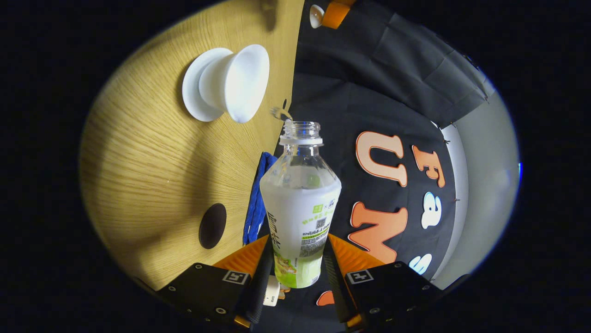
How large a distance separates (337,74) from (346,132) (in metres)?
0.43

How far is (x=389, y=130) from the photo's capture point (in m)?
0.62

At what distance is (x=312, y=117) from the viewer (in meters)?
0.66

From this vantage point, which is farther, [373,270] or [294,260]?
[294,260]

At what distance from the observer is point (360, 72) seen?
0.66 meters

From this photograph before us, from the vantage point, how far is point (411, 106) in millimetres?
662

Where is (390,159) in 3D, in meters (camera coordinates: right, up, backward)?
(0.444, 0.058, -0.605)

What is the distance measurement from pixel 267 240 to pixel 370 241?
1.903ft

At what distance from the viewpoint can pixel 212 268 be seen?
0.06 meters

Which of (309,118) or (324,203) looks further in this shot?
(309,118)

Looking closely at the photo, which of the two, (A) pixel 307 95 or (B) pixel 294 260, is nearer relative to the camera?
(B) pixel 294 260

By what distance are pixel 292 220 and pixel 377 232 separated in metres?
0.61

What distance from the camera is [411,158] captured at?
606 mm

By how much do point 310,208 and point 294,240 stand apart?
34mm

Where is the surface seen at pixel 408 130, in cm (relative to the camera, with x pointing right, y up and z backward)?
(61.3, 24.6, -62.1)

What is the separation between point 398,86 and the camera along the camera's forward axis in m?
0.64

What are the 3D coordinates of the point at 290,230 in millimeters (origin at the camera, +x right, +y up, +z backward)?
(-4, -45, -92)

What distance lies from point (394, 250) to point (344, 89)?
956 millimetres

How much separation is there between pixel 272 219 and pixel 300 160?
49mm

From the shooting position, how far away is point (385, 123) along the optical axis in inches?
24.78

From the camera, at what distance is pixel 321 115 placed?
660mm

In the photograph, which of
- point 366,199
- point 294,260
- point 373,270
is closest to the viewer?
point 373,270

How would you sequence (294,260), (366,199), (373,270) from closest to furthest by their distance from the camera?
(373,270), (294,260), (366,199)
